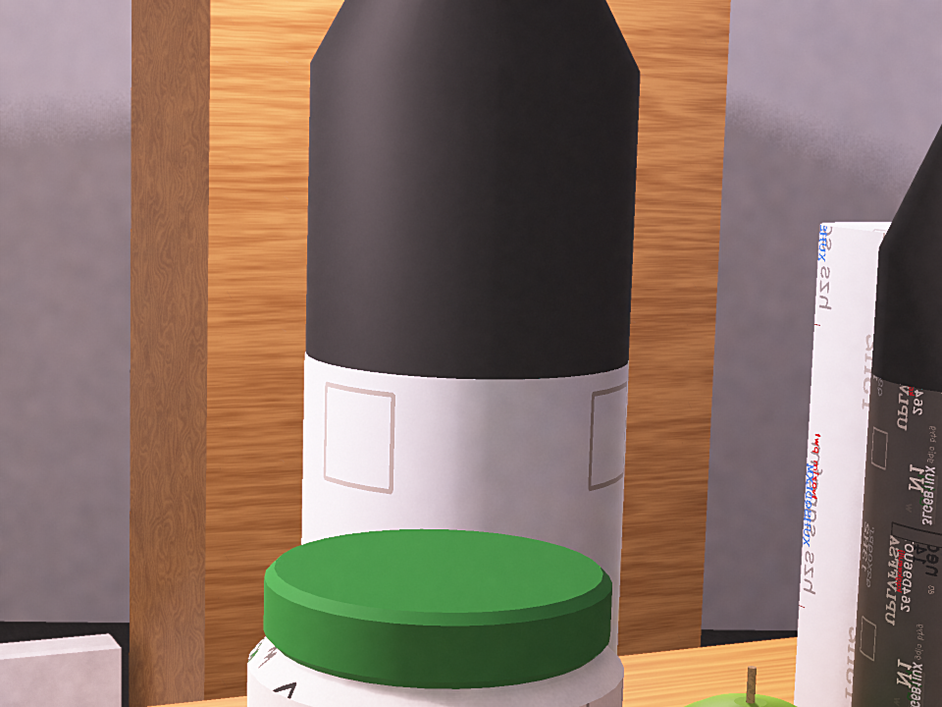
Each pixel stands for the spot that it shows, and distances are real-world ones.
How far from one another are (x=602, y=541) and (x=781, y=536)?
9.997 feet

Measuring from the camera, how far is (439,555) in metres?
0.393

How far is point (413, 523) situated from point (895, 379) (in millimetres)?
144

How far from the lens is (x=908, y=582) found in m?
0.512

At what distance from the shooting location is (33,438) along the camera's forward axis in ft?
11.042

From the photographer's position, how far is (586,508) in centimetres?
48.0

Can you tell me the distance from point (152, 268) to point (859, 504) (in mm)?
1598

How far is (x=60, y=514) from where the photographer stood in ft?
11.115

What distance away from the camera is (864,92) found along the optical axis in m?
3.364

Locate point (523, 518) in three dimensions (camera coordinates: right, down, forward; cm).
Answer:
(1.3, 4.2, 46.9)

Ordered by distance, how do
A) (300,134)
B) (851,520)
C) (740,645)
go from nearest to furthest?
(851,520) → (740,645) → (300,134)

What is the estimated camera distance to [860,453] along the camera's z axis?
612 millimetres

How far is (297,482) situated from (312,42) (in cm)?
46.5

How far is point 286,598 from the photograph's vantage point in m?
0.364

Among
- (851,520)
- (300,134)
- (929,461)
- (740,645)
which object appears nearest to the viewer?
(929,461)

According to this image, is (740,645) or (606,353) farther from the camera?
(740,645)

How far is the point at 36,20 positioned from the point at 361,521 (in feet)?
9.685

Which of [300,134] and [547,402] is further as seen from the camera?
[300,134]

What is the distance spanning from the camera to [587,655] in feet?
1.199

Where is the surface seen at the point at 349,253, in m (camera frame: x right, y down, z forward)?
(-0.031, -0.025, 0.470)

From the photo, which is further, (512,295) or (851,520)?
(851,520)

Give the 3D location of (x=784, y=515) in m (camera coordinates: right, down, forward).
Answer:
(0.587, 0.302, 3.466)

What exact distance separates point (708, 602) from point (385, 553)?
3.151 meters
